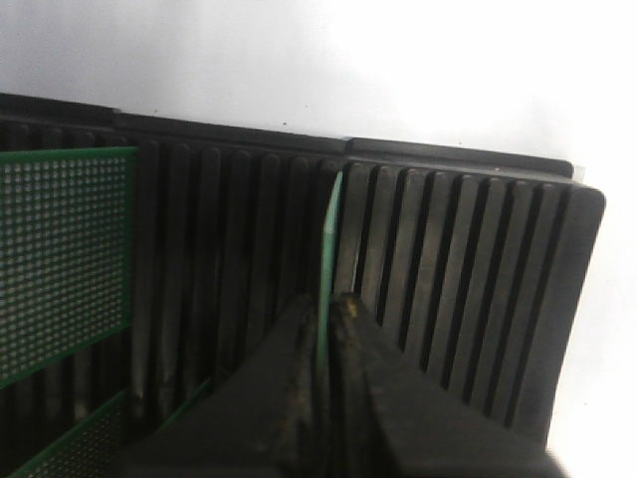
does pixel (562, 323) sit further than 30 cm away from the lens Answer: no
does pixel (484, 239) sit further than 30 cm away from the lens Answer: no
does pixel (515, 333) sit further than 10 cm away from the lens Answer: yes
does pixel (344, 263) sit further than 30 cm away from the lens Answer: no
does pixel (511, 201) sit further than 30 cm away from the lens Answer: no
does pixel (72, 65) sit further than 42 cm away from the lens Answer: no
